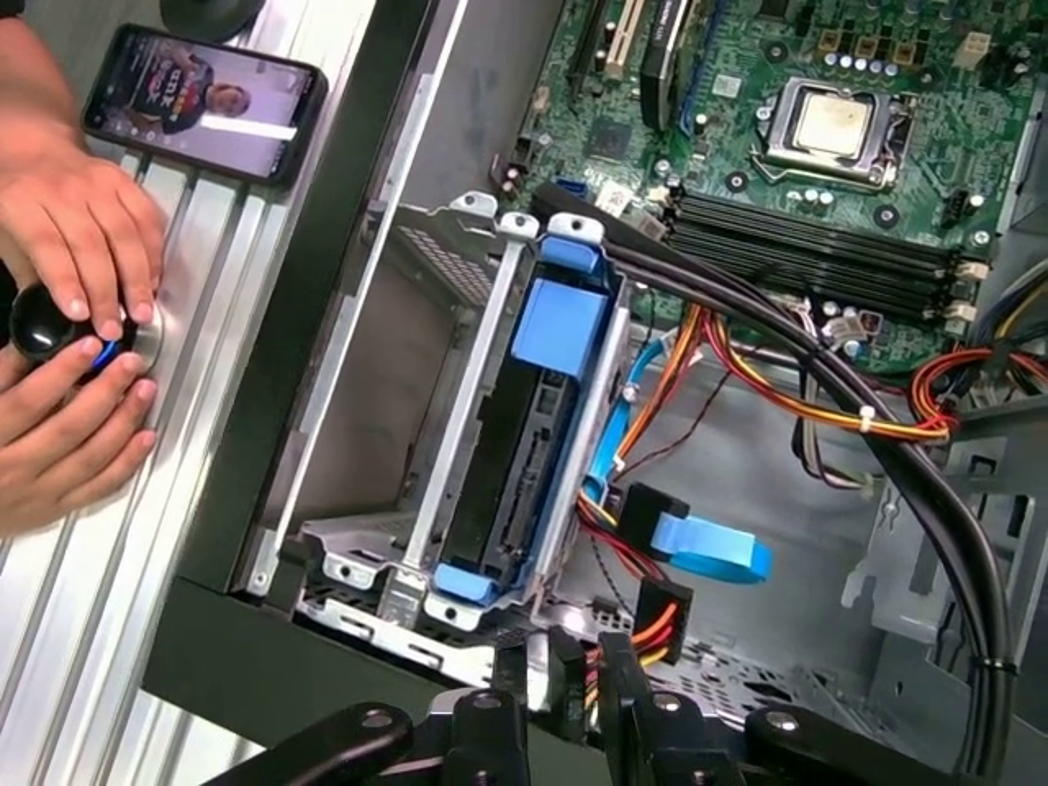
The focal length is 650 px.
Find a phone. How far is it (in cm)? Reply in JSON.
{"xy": [226, 110], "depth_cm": 40.6}
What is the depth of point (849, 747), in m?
0.10
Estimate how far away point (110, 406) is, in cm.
37.4
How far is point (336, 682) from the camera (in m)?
0.18
